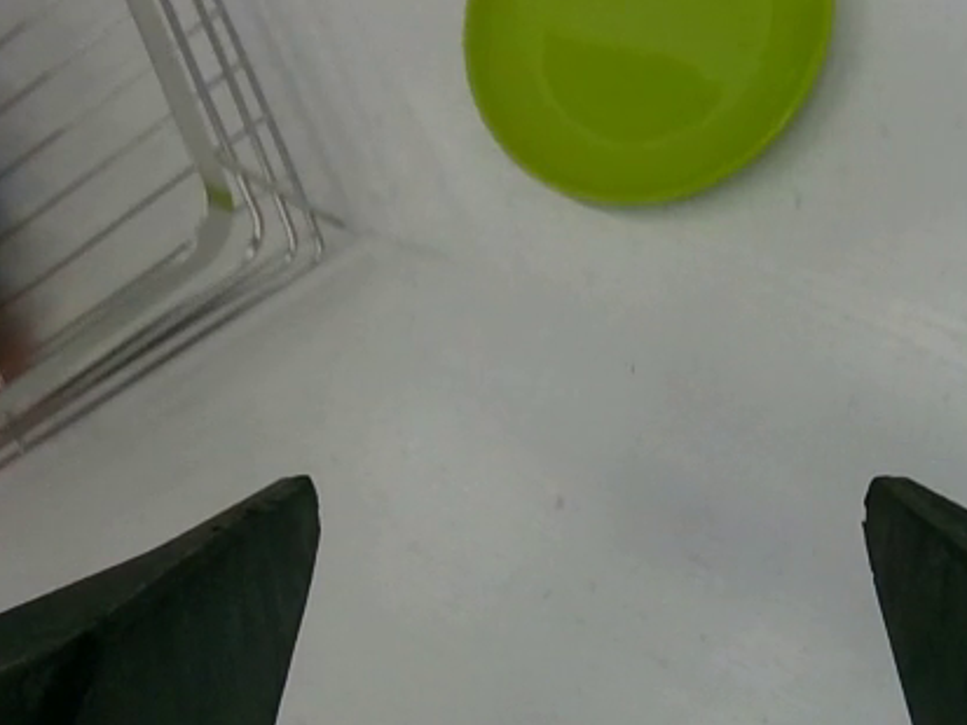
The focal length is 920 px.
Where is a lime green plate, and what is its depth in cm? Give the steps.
Location: (652, 12)
Endpoints: (464, 16), (832, 16)
Apparent span = 832 - 464 = 368 px
Actual span ≈ 15.0 cm
Distance = focal length * actual span / apparent span = 920 * 15.0 / 368 = 37.5 cm
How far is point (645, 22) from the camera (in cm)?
36.9
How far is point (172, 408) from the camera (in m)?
0.444
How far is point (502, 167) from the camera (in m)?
0.393
